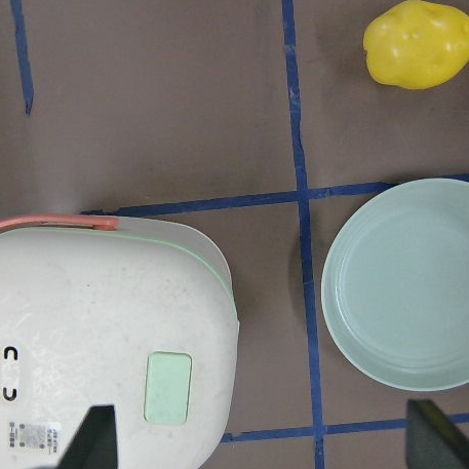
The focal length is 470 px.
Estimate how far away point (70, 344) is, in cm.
28.1
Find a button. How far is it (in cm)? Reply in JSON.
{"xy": [167, 387], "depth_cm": 28.5}
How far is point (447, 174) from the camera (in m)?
0.445
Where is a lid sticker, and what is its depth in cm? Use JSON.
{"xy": [35, 438], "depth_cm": 29.0}
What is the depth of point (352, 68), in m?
0.432
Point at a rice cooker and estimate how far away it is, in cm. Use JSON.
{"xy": [86, 333], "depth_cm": 28.1}
